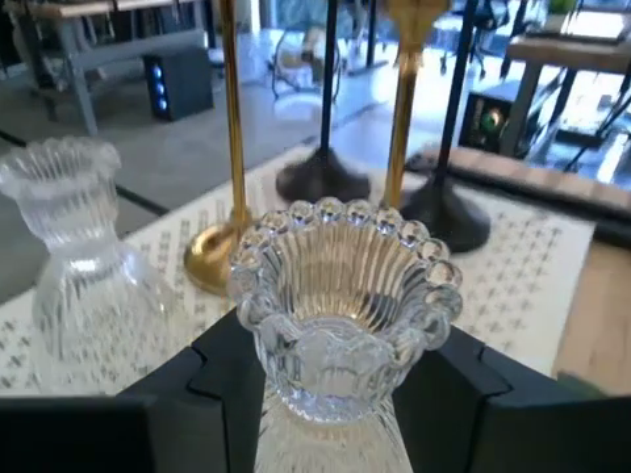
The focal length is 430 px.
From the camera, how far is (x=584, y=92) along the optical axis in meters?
3.13

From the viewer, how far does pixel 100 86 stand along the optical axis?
4.12 m

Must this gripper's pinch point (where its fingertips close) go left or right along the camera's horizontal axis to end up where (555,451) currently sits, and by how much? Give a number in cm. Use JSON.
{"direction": "right", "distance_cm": 2.3}

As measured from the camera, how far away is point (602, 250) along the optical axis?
0.55 meters

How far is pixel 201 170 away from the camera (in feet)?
9.62

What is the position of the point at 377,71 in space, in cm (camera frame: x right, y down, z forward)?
(71.5, -190.8, 499.7)

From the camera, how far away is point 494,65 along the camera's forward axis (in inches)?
179.41

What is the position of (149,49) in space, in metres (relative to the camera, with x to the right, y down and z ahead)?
(-1.576, -1.774, 3.934)

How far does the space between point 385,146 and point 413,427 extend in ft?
10.59

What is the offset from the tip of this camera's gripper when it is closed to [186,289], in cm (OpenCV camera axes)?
(-7.3, 0.9, 11.8)

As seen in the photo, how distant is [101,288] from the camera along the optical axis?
6.64 inches

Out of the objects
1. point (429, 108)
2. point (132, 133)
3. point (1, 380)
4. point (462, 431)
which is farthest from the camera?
point (429, 108)

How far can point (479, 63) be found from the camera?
4722mm

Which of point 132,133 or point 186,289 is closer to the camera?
point 186,289

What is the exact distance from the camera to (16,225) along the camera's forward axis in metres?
2.30

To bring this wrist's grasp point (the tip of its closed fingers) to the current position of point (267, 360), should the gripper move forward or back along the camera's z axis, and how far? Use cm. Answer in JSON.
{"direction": "back", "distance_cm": 3.2}

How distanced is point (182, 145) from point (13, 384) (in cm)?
336.5

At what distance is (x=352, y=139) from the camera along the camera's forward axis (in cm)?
329.5

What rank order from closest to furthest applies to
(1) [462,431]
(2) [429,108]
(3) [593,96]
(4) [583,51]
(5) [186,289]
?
1. (1) [462,431]
2. (5) [186,289]
3. (4) [583,51]
4. (3) [593,96]
5. (2) [429,108]

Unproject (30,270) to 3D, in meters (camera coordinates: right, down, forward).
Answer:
(-1.399, 0.165, 1.988)

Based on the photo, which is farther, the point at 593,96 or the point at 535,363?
the point at 593,96

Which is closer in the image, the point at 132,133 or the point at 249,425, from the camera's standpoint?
the point at 249,425

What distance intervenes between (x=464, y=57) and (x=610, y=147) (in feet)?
10.31

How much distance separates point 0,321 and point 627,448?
249mm

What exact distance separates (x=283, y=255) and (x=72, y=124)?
14.178ft

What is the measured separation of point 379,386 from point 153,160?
10.700 ft

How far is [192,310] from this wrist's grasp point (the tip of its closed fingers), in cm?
12.5
